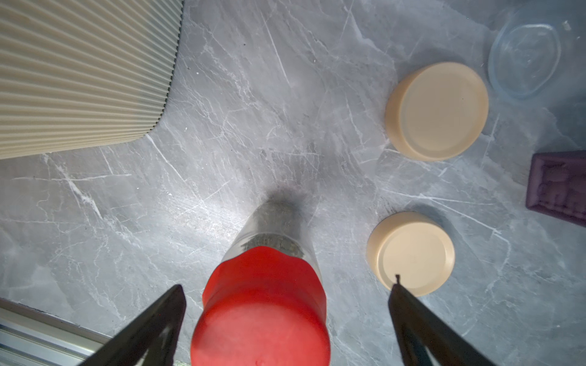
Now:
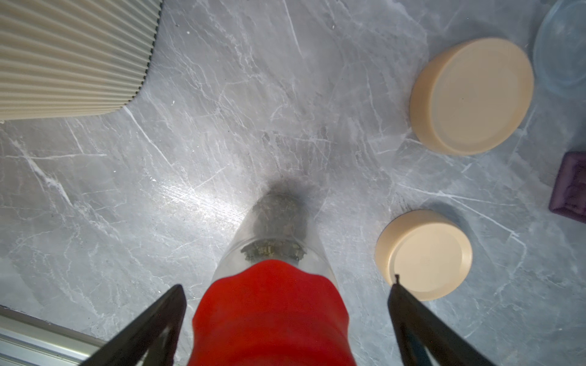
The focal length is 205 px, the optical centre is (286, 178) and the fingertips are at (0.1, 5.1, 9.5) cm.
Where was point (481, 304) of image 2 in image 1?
[474, 301]
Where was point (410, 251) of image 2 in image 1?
[396, 249]
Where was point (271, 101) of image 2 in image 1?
[266, 123]
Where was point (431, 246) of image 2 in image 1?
[416, 244]
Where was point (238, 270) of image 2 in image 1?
[233, 256]
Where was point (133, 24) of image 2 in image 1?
[153, 70]
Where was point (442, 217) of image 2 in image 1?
[424, 217]
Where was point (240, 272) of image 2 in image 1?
[234, 257]
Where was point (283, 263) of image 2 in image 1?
[274, 251]
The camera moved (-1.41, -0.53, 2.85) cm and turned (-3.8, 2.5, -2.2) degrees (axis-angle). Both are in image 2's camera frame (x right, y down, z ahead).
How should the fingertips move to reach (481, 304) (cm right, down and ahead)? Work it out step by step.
In image 1: (474, 301)
Lens distortion: small
Corrected for the turn = (474, 301) rotated by (3.8, -2.5, 2.2) degrees = (448, 286)
Disparity in x = 448 - 481 = -33 px
Pixels from centre = 448 - 286 = 162 px
Depth = (focal length * move right - pixels from centre * move ahead) / disparity = (205 * (-1.41) - 162 * 2.85) / (-33) = (-289.05 - 461.7) / (-33) = -750.75 / (-33) = 22.8 cm
Right of the camera ≈ 21.7 cm
Down from the camera ≈ 13.1 cm
From the fingertips = (right, down, depth) - fingertips = (21.7, 13.1, 22.8) - (0.1, 5.1, 9.5) = (21.6, 8.0, 13.3) cm
Between the fingers? no
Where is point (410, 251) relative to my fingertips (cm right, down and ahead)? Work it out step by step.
In image 1: (396, 249)
Lens distortion: small
Corrected for the turn = (396, 249) rotated by (3.8, -2.5, 2.2) degrees = (380, 237)
Disparity in x = 380 - 410 = -30 px
Pixels from centre = 380 - 286 = 94 px
Depth = (focal length * move right - pixels from centre * move ahead) / disparity = (205 * (-1.41) - 94 * 2.85) / (-30) = (-289.05 - 267.9) / (-30) = -556.95 / (-30) = 18.6 cm
Right of the camera ≈ 11.2 cm
Down from the camera ≈ 6.2 cm
From the fingertips = (right, down, depth) - fingertips = (11.2, 6.2, 18.6) - (0.1, 5.1, 9.5) = (11.1, 1.1, 9.1) cm
Between the fingers? no
